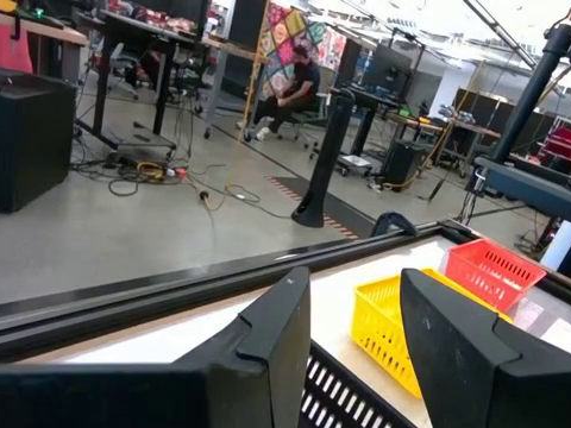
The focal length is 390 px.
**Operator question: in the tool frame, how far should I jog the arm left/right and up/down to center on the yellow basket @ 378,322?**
Move the gripper 0.04m right and 0.15m down.

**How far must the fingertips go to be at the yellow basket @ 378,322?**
0.26m from the fingertips.

